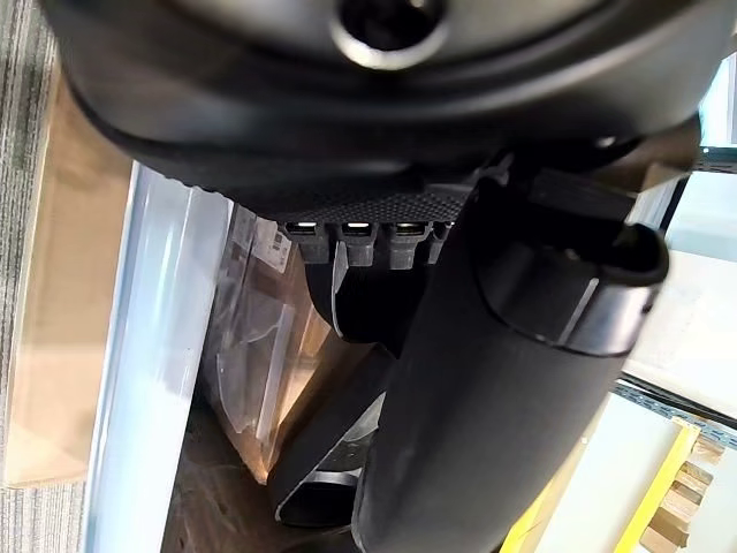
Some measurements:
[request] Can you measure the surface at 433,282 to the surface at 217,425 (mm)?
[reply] Estimated: 372 mm.
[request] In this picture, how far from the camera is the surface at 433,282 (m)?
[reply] 0.069 m, roughly.
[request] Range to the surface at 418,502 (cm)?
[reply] The camera is 7.8 cm from the surface at 418,502.
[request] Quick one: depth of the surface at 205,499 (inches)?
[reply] Around 11.5 in.
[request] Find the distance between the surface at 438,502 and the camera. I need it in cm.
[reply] It's about 7.7 cm away.
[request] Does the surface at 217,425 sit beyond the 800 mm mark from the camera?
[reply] no
